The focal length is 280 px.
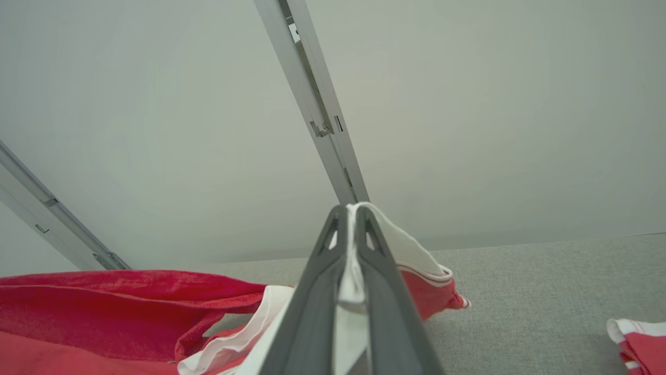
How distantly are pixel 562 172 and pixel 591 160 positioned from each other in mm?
51

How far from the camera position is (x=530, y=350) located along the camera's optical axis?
0.240m

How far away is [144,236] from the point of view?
945mm

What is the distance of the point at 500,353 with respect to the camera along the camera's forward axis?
0.245m

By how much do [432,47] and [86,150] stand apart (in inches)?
35.82

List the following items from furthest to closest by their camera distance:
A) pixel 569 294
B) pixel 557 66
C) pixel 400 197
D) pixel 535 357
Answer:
pixel 400 197
pixel 557 66
pixel 569 294
pixel 535 357

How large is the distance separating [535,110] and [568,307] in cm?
35.8

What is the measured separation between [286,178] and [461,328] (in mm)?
505

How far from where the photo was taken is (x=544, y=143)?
50.5 cm

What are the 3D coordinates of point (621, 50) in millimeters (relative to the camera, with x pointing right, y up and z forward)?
(450, 215, 400)

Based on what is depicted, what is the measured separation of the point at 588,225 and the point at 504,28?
46.8 cm

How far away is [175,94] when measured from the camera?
0.613 m

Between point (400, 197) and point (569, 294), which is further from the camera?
point (400, 197)

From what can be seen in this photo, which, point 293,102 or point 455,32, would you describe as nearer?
point 455,32

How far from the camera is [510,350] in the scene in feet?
0.805

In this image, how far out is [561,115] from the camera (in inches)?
18.59

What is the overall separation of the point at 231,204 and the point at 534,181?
0.724 meters

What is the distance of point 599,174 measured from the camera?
511 millimetres

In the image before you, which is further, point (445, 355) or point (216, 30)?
point (216, 30)

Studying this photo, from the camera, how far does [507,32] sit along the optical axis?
0.427 m

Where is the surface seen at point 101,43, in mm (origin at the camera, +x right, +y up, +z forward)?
(-485, 302, 579)

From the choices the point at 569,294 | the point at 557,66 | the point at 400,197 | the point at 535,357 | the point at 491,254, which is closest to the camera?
the point at 535,357

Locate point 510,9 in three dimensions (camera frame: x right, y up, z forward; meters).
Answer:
(0.271, 0.273, 0.410)
